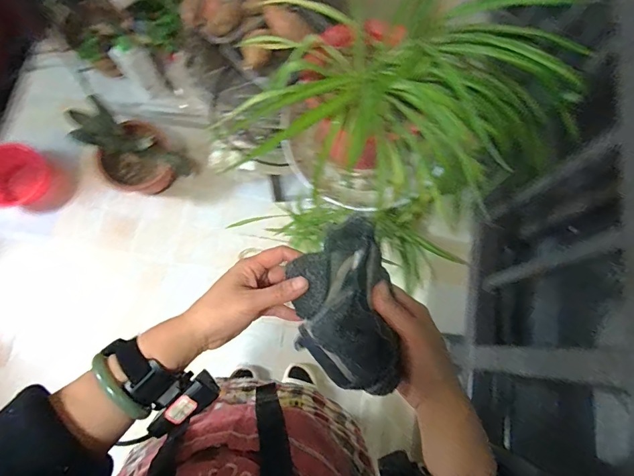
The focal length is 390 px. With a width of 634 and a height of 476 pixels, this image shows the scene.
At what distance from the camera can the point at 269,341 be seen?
4.689 feet

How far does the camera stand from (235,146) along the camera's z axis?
44.52 inches

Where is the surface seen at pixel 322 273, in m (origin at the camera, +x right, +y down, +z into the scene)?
(0.006, 0.035, 0.382)

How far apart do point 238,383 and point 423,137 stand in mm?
566

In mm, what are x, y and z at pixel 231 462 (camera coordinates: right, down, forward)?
(-84, 221, 386)

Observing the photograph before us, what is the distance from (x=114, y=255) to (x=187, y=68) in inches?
35.19

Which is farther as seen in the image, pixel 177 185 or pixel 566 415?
pixel 177 185

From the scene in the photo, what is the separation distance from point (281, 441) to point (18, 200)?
5.081 ft

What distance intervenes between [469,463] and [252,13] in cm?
98.2

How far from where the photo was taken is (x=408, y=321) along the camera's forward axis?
358 millimetres

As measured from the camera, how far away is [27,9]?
1.511 meters

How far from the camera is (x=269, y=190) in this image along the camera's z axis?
147.8 cm

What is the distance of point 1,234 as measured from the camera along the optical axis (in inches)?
57.50

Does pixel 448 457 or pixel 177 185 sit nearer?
pixel 448 457

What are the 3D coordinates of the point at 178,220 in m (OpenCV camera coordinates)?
(-0.533, -0.068, 1.511)

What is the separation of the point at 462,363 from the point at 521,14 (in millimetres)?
638

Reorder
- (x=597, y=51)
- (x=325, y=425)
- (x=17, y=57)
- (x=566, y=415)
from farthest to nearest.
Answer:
(x=17, y=57) > (x=566, y=415) > (x=325, y=425) > (x=597, y=51)

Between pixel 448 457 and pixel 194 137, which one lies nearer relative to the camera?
pixel 448 457

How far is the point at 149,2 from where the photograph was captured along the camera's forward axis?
1.234 m

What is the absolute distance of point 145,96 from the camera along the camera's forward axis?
145.6cm

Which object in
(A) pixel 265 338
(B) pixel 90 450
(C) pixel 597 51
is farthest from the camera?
(A) pixel 265 338

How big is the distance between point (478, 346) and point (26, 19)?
194.7cm

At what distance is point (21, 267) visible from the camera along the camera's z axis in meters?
1.481
